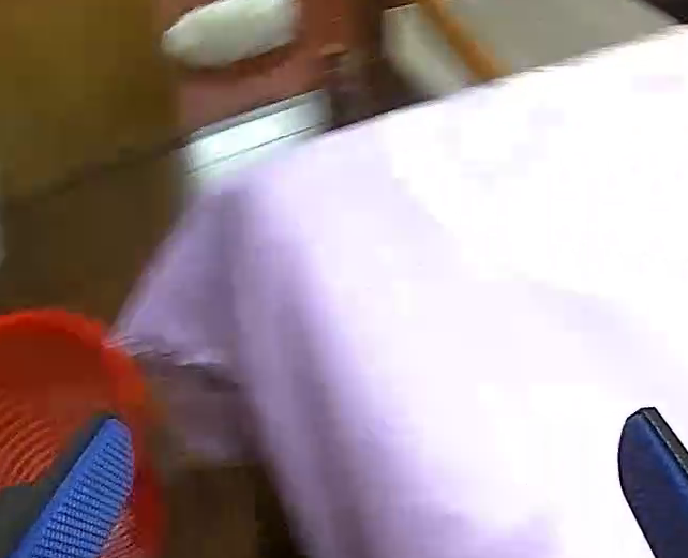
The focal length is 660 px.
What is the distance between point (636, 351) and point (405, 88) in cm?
64.3

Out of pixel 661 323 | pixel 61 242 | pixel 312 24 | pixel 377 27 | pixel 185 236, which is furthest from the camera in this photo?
pixel 312 24

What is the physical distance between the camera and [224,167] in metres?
1.507

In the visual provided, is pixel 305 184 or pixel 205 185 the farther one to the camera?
pixel 205 185

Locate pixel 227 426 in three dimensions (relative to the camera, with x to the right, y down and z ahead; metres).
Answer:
(-0.071, 0.090, 0.390)

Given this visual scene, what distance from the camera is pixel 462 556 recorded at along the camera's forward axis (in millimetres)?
166

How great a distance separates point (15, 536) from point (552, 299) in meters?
0.185

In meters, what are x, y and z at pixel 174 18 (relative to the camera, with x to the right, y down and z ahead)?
(-0.676, -1.008, 2.384)

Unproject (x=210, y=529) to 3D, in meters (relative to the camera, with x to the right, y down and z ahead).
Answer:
(-0.118, 0.219, 0.541)

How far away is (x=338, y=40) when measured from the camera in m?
2.193

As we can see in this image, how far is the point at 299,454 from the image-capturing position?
0.223 meters

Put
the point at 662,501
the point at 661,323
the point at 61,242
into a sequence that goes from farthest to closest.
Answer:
the point at 61,242 > the point at 661,323 > the point at 662,501

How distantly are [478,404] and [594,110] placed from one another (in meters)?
0.159

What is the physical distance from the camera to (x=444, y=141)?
0.873ft

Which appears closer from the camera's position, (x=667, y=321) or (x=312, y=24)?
(x=667, y=321)

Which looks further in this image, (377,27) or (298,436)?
(377,27)

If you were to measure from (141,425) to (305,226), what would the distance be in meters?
0.273

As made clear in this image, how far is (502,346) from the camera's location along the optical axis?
0.207m

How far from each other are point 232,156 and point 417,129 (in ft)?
4.301

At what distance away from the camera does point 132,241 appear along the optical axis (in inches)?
53.05

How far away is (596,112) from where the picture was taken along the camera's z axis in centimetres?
27.8

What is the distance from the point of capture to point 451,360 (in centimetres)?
20.4

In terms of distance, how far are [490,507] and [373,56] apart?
72.1 cm
